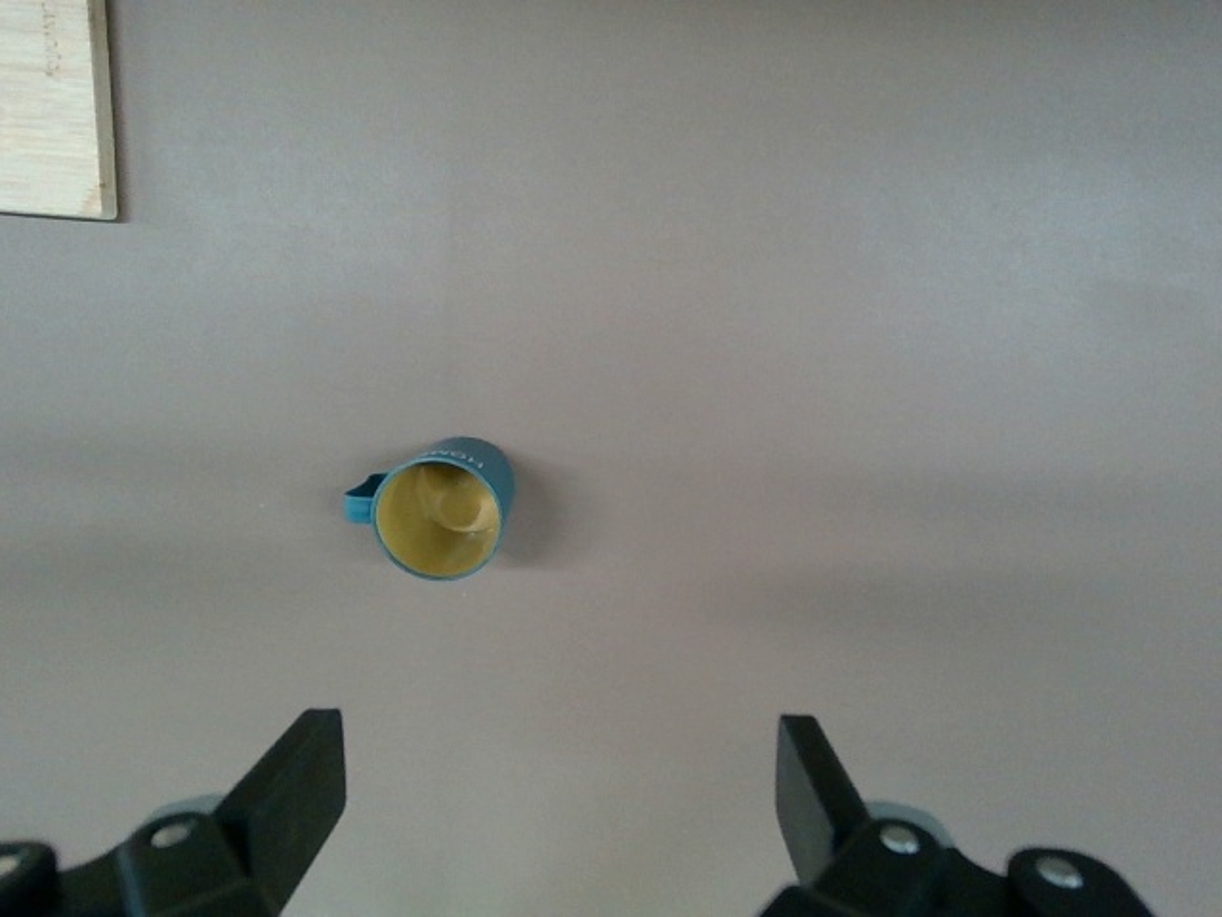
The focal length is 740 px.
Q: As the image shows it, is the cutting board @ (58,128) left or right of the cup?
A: Left
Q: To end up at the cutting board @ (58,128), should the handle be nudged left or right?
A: Left
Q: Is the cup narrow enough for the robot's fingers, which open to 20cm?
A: Yes
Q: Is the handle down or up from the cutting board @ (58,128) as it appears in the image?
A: Down
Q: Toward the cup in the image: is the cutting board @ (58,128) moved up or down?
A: Down
